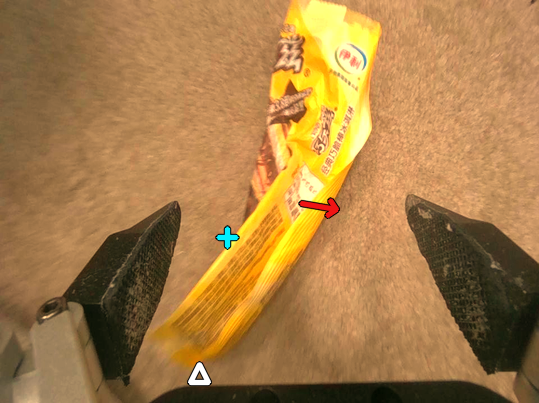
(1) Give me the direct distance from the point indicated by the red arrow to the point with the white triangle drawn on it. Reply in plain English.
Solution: The distance separating the point indicated by the red arrow and the point with the white triangle drawn on it is roughly 13.1 cm.
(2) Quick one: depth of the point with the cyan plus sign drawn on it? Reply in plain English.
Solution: The range from the camera to the point with the cyan plus sign drawn on it is 19.9 cm.
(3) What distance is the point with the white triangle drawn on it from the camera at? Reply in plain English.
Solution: From where the picture was taken, the point with the white triangle drawn on it is about 18.5 cm away.
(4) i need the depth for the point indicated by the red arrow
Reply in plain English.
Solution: In camera coordinates, the point indicated by the red arrow has a depth of 20.7 cm.
